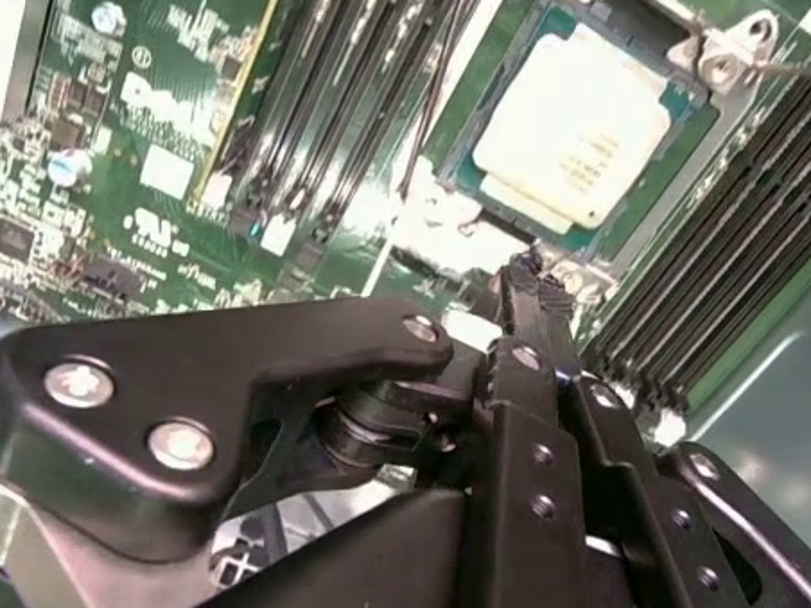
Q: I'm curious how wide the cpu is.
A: 42 mm.
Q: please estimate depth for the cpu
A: 187 mm.
